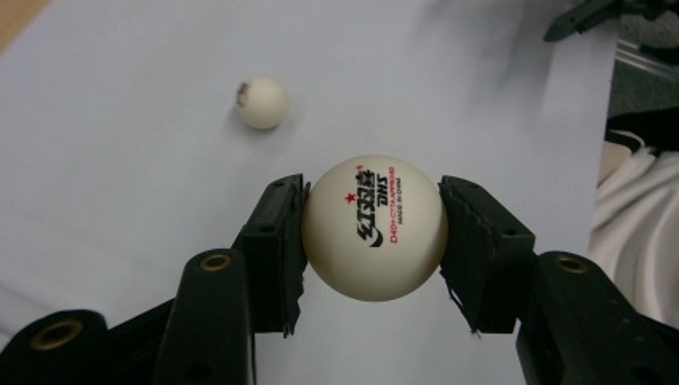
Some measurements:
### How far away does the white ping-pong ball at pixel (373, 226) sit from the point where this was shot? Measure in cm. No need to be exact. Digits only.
7

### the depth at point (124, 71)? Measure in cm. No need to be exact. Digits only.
29

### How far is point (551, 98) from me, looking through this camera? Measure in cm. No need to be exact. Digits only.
31

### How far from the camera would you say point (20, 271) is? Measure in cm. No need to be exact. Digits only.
23

